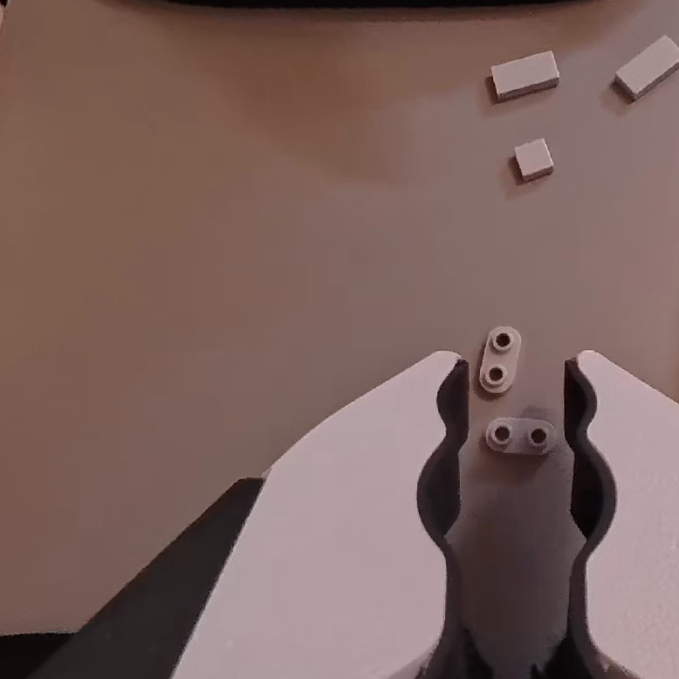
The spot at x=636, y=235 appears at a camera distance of 0.155 m.
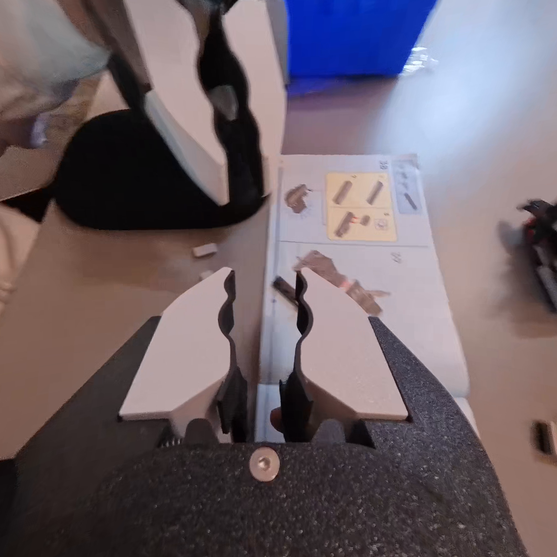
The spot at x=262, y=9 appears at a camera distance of 0.134 m.
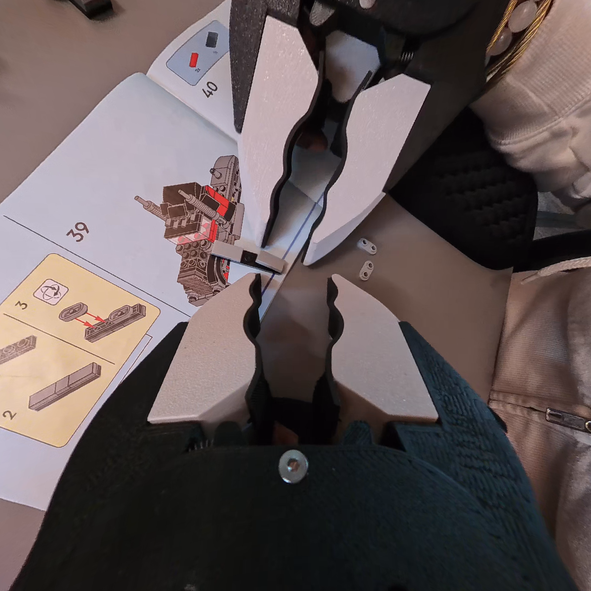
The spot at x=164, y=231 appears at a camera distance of 0.133 m.
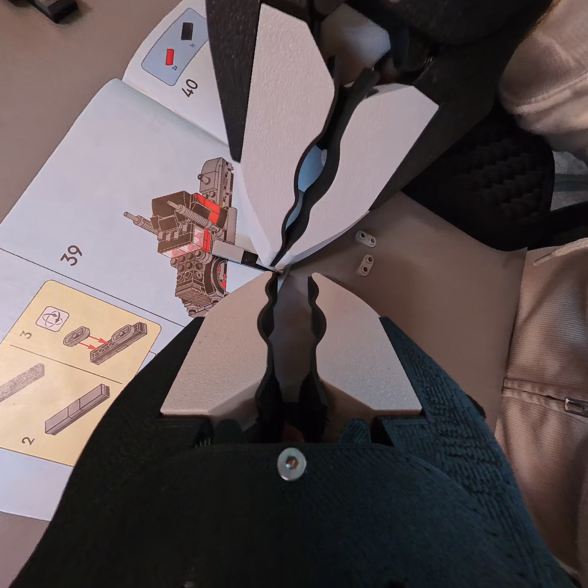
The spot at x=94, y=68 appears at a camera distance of 0.130 m.
